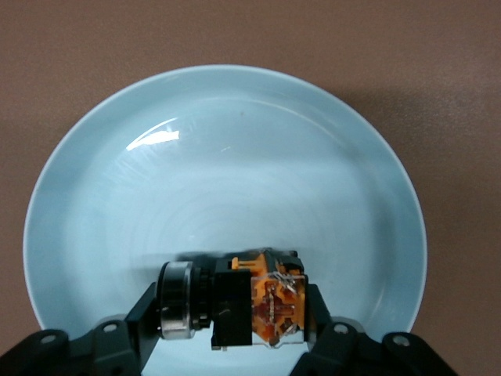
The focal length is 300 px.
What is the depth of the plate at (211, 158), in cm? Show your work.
Actual size ≈ 17.6 cm
Edges: (31, 201), (418, 203)
Size in pixels = √((418 - 31)² + (203 - 201)²) = 387 px
Distance = focal length · actual size / size in pixels = 300 · 17.6 / 387 = 13.6 cm
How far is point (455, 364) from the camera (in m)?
0.174
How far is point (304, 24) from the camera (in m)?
0.138
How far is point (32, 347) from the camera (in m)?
0.098
